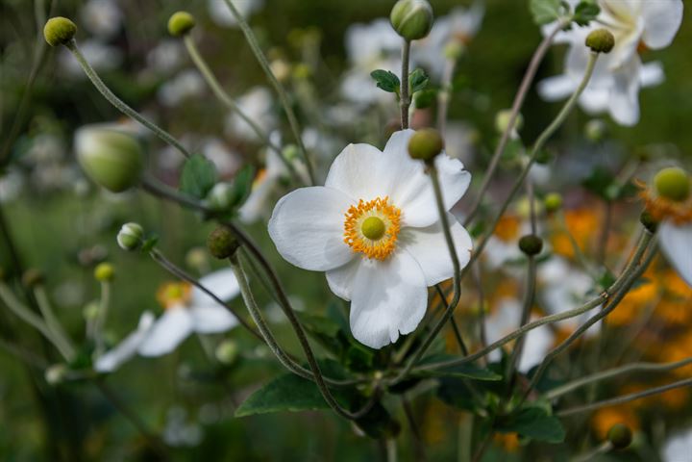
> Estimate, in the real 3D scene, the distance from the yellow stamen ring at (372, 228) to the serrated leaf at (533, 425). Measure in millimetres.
About 86 mm
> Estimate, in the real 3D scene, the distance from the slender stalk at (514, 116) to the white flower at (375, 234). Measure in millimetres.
About 71 mm
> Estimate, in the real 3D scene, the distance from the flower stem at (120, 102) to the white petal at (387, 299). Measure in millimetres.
About 108 mm
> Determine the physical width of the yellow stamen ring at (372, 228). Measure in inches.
About 0.8 in
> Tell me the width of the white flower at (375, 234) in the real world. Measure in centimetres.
About 6.7 cm
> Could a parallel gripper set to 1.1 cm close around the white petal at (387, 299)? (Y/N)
N
